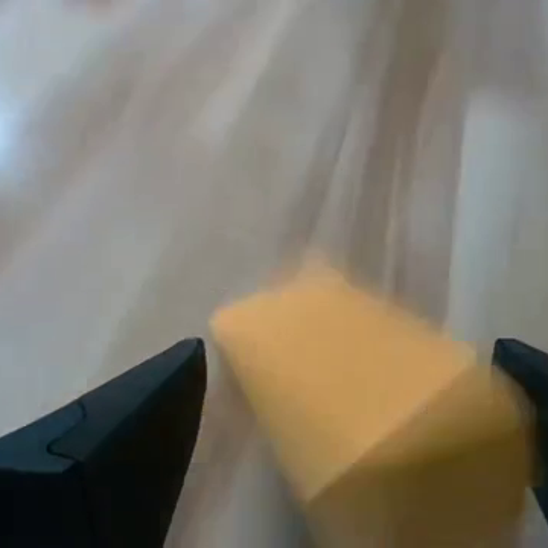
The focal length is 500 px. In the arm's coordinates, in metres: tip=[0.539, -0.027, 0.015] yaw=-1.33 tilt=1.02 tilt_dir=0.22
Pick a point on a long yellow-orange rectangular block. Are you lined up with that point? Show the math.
Long yellow-orange rectangular block: pixel (395, 420)
Where the gripper would land if lowered vertically: (354, 364)
Gap right in the picture ≈ 0.003 m
Gap up in the picture ≈ -0.019 m
Picture right, in the arm's axes = (cos(yaw), sin(yaw)) = (cos(-1.33), sin(-1.33)) = (0.238, -0.971)
Picture up, in the arm's axes = (-sin(yaw), cos(yaw)) = (0.971, 0.238)
Move = gap right × picture right + gap up × picture up = 0.003 × (0.238, -0.971) + (-0.019) × (0.971, 0.238) = (-0.018, -0.007) m
Goal = tip + move = (0.539, -0.027) + (-0.018, -0.007) = (0.521, -0.034) m
Length of the move = √((-0.018)² + (-0.007)²) = 0.019 m
Lined up (within 0.02 m)? 0.019 < 0.02, so yes
